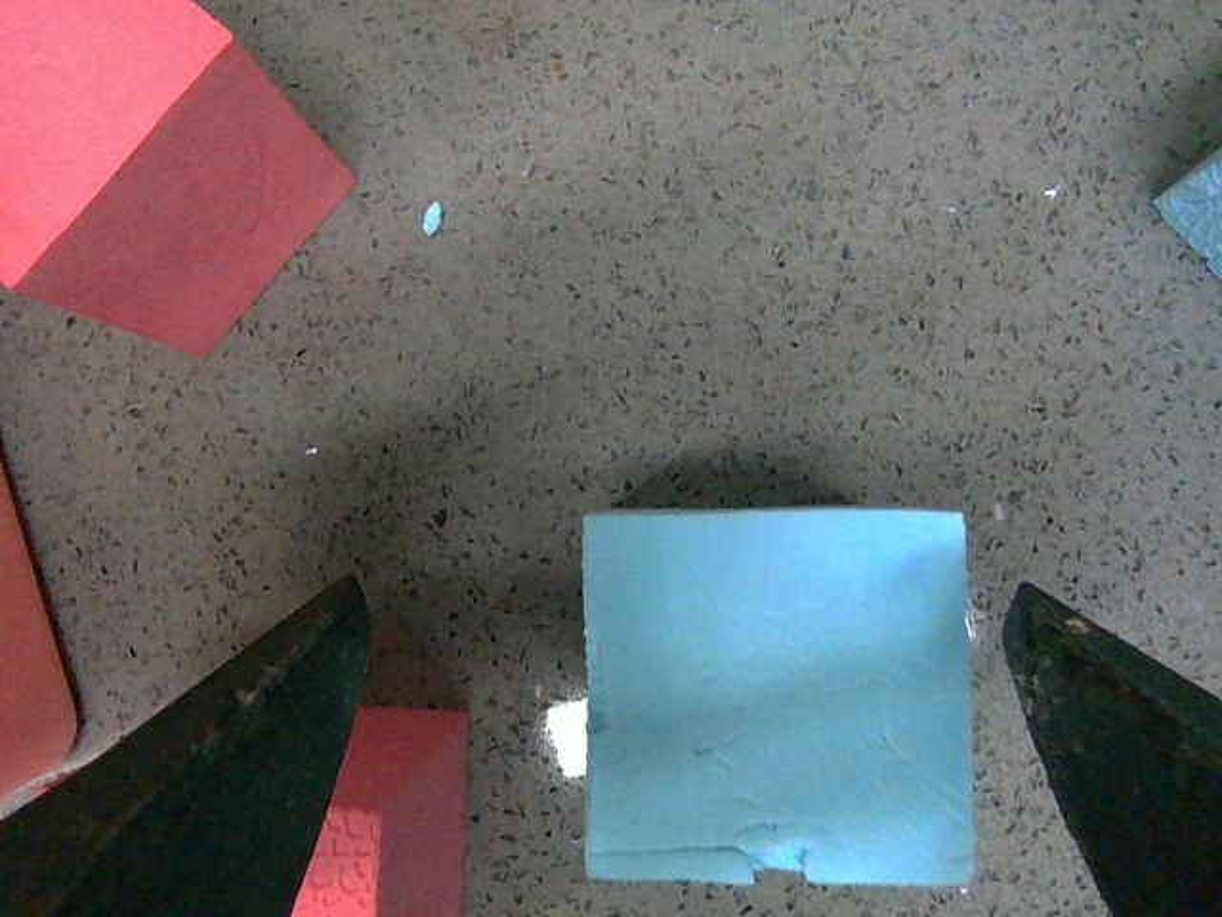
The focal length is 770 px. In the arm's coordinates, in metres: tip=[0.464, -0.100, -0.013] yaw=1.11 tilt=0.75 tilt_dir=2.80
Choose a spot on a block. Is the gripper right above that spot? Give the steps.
Block: pixel (774, 698)
Spot straight below the gripper: (685, 611)
Offset right in the image ≈ 0.013 m
Offset up in the image ≈ -0.013 m
Image right, in the arm's axes = (cos(yaw), sin(yaw)) = (cos(1.11), sin(1.11)) = (0.445, 0.896)
Image up, in the arm's axes = (-sin(yaw), cos(yaw)) = (-0.896, 0.445)
Move = offset right × image right + offset up × image up = 0.013 × (0.445, 0.896) + (-0.013) × (-0.896, 0.445) = (0.017, 0.006) m
New position = tip + move = (0.464, -0.100) + (0.017, 0.006) = (0.481, -0.094) m
Length of the move = √(0.017² + 0.006²) = 0.018 m
Lined up (within 0.02 m)? 0.018 < 0.02, so yes
